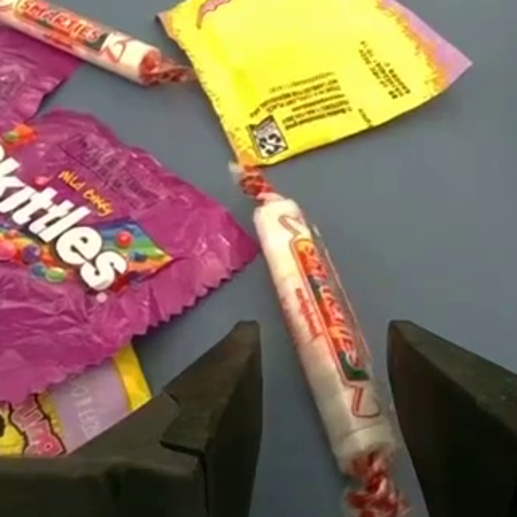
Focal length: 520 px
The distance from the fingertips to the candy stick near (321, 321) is 0.8cm.
